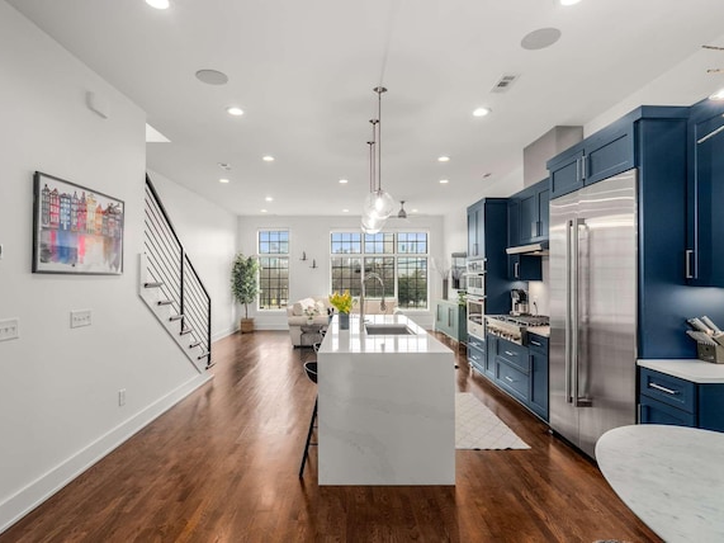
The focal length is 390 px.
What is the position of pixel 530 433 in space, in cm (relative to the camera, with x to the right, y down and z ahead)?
(154, 148, 368)

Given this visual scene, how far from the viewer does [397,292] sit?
1077cm

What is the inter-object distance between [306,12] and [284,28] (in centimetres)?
23

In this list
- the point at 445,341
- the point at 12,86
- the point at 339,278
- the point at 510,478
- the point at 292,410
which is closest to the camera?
the point at 12,86

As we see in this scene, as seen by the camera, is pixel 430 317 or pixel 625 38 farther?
pixel 430 317

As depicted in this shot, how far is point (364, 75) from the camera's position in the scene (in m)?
3.16

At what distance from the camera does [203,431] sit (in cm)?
360

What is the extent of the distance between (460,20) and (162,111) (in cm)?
284

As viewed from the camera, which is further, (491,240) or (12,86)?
(491,240)

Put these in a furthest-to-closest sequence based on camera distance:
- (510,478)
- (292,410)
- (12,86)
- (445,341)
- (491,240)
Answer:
(445,341) > (491,240) > (292,410) > (510,478) > (12,86)

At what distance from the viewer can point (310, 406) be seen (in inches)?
170

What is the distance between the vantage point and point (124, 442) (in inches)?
132

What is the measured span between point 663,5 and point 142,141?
4.15 meters

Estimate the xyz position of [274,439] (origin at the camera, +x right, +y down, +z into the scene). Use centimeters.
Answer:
(-77, 148, 344)

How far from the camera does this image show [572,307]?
3.27 meters

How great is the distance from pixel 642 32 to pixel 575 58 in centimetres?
41

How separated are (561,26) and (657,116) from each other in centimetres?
88

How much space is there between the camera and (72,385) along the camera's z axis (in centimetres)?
280

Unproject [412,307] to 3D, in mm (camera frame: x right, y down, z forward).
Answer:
(1375, 989, 10851)

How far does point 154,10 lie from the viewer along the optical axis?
2.34 metres

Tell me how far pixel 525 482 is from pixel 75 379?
3.31m

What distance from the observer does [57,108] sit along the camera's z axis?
268 cm
